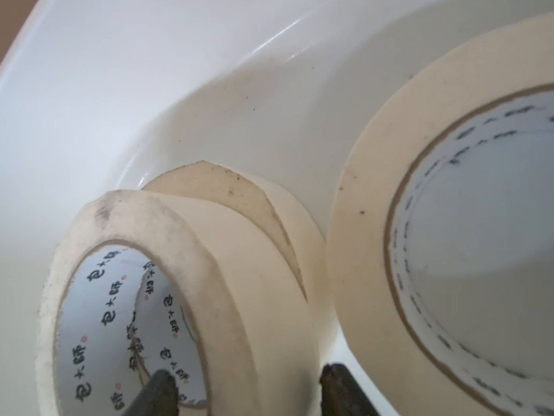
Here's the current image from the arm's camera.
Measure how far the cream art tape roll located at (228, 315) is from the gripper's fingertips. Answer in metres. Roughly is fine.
0.03
